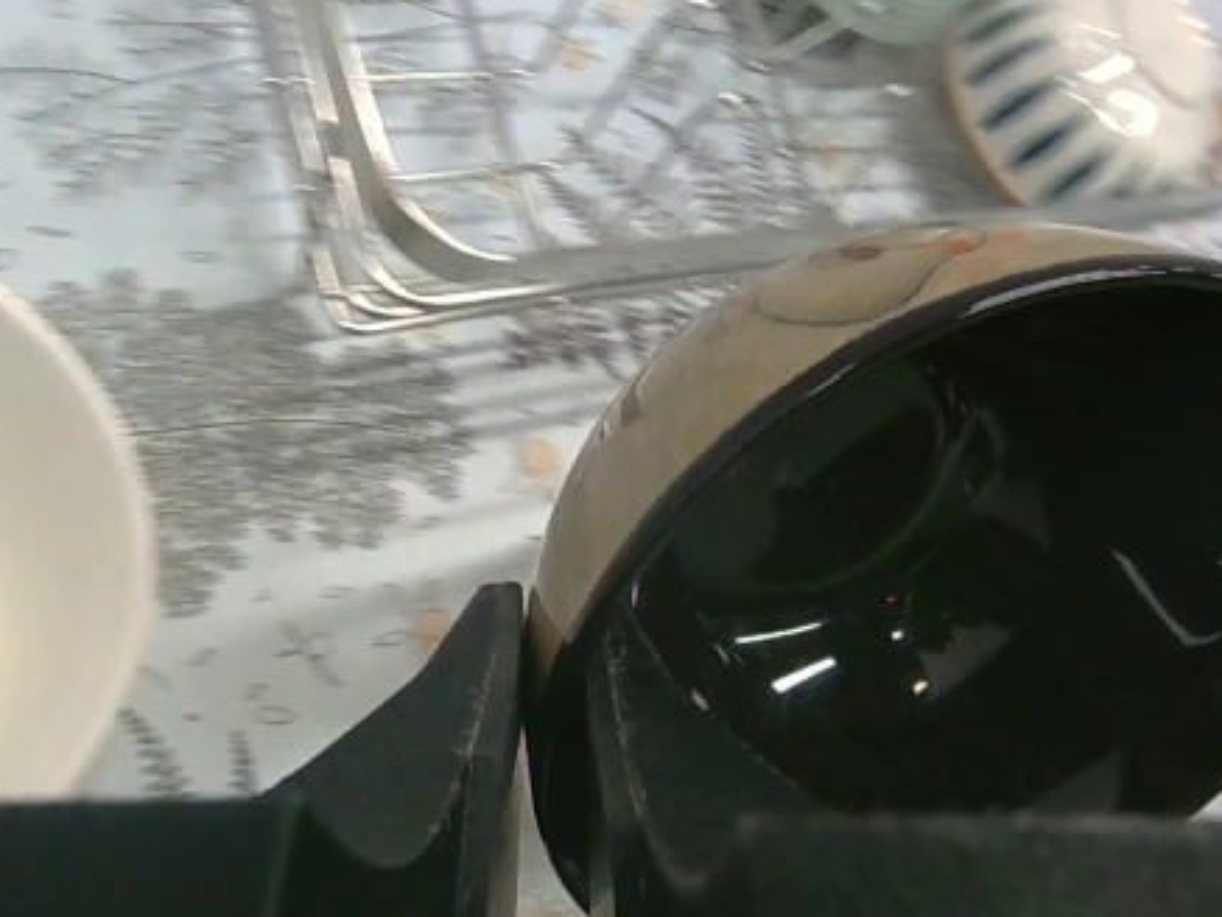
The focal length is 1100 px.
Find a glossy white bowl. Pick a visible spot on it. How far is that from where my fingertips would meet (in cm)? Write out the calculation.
Where the fingertips would meet: pixel (552, 618), depth ~ 14.9 cm
Glossy white bowl: pixel (1083, 68), depth ~ 37.6 cm
Forward = object depth - fingertip depth = 37.6 - 14.9 = 22.7 cm
Right of the fingertips ~ 18.2 cm
Down from the fingertips ~ -16.2 cm
Straight-line distance = sqrt(forward**2 + right**2 + down**2) = sqrt(22.7**2 + 18.2**2 + (-16.2)**2) = 33.3 cm
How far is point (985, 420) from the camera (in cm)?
16.8
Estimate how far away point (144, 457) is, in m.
0.276
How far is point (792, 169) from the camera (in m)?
0.401
